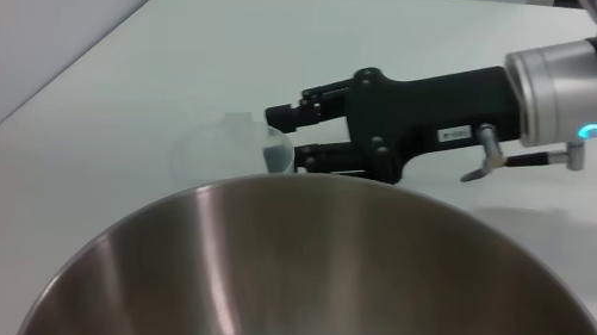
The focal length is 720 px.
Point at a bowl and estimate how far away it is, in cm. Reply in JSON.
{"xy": [322, 265], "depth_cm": 36.9}
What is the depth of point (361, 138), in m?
0.421
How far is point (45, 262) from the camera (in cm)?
45.2
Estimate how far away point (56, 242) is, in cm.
46.8
